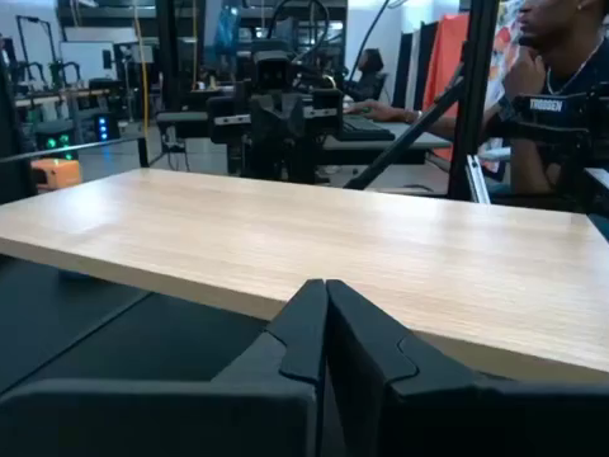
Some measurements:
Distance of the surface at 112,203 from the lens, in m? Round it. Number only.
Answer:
0.30
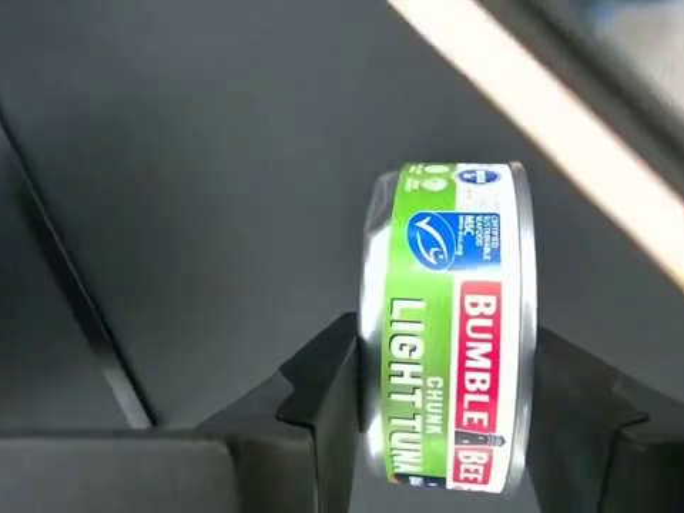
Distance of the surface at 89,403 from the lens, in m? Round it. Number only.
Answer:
0.23
